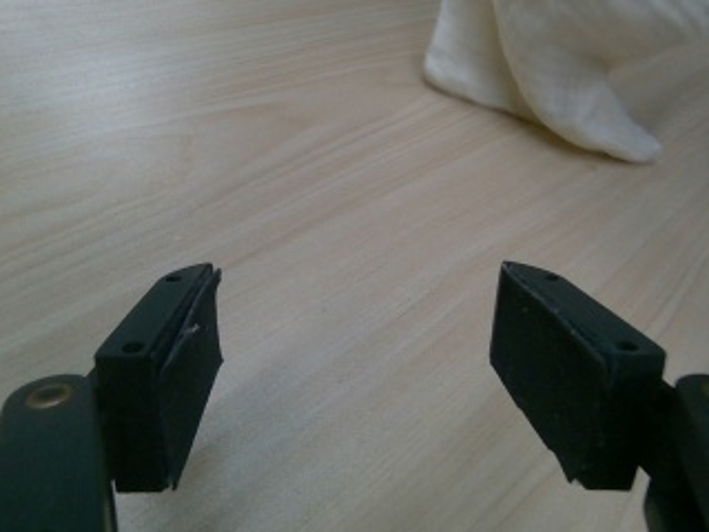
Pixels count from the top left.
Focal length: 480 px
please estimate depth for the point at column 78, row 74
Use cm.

19 centimetres.

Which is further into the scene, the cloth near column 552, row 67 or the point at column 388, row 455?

The cloth near column 552, row 67.

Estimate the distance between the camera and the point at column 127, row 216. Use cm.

16 centimetres.

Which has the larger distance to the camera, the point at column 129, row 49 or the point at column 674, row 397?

The point at column 129, row 49.

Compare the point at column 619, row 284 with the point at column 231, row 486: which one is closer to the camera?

The point at column 231, row 486.

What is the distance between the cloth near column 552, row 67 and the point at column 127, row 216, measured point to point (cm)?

21 centimetres.

